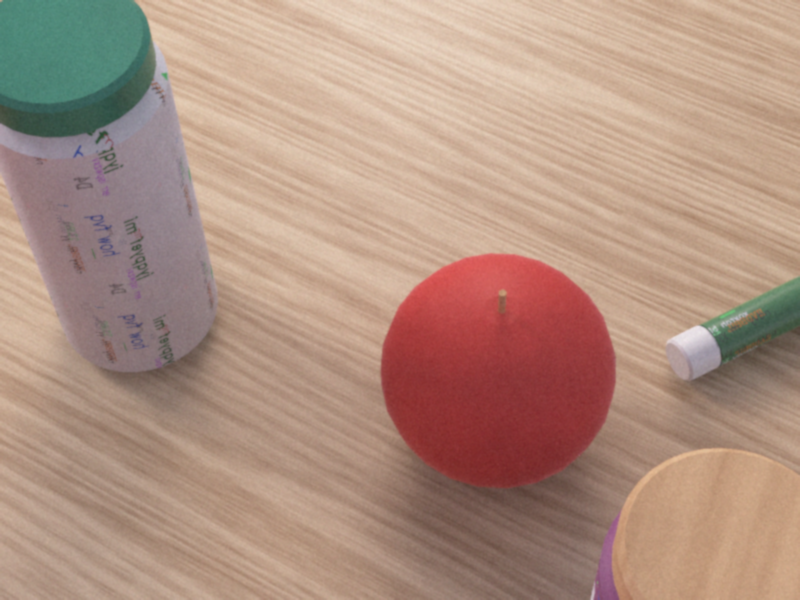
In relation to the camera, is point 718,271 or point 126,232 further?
point 718,271

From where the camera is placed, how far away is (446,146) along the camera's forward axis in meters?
0.604

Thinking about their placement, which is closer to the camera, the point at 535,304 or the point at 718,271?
the point at 535,304

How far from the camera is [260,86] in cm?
62.5

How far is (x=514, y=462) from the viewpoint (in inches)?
18.53

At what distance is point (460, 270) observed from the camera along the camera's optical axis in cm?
48.4

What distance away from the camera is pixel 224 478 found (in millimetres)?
520

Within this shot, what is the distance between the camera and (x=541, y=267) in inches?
19.17

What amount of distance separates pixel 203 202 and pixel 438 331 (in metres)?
0.160

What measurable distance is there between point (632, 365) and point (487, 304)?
97 millimetres

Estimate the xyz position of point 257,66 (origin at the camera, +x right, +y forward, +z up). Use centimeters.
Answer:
(-6.2, 63.2, 10.2)

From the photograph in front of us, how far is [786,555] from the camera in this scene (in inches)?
14.07

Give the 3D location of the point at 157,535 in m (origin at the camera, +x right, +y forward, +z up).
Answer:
(-0.085, 0.508, -0.083)

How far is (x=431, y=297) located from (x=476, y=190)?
0.122 m

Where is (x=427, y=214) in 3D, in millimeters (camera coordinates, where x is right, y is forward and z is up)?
(11, 584, 35)

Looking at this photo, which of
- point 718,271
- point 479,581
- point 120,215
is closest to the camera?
point 120,215

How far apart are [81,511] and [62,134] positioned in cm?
15.0

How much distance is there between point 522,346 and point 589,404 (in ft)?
0.103

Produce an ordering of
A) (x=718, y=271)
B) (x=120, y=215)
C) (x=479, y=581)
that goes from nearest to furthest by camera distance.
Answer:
(x=120, y=215) < (x=479, y=581) < (x=718, y=271)

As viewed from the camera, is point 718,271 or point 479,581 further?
point 718,271

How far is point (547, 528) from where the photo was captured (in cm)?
50.6

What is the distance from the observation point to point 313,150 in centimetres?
60.4

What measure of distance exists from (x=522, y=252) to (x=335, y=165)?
88 millimetres
